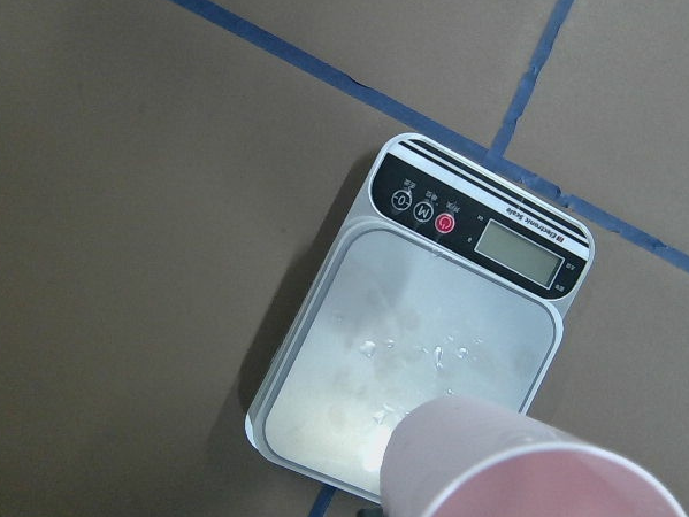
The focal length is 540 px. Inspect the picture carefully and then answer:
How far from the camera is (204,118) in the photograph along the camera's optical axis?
306mm

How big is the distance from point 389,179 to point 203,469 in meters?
0.209

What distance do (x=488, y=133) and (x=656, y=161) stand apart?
0.380 feet

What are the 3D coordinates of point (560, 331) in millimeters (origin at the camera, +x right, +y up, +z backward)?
(126, -42, -310)

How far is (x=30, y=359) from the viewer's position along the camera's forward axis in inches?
12.19

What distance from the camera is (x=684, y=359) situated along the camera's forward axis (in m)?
0.364

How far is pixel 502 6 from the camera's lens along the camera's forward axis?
320mm

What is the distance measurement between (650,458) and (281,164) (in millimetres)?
322

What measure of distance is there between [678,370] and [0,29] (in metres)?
0.467

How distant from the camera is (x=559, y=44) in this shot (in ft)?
1.073

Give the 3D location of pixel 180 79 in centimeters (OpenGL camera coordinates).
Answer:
(-9.3, 10.1, -30.2)

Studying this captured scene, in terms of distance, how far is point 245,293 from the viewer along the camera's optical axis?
321 mm

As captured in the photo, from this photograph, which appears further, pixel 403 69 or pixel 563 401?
pixel 563 401

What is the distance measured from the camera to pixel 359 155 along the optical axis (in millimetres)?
320

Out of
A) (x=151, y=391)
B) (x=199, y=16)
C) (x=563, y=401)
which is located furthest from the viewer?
(x=563, y=401)

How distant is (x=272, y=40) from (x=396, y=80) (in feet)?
0.248

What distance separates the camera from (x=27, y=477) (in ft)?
1.041

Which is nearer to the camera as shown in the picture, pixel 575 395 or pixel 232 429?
pixel 232 429

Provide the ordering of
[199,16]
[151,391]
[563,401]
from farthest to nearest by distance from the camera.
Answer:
[563,401] → [151,391] → [199,16]

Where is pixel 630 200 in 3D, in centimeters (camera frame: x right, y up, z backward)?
(18.6, 3.8, -34.5)

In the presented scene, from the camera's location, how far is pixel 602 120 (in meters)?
0.336

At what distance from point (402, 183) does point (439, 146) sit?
0.031 m

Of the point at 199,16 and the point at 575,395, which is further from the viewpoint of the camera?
the point at 575,395
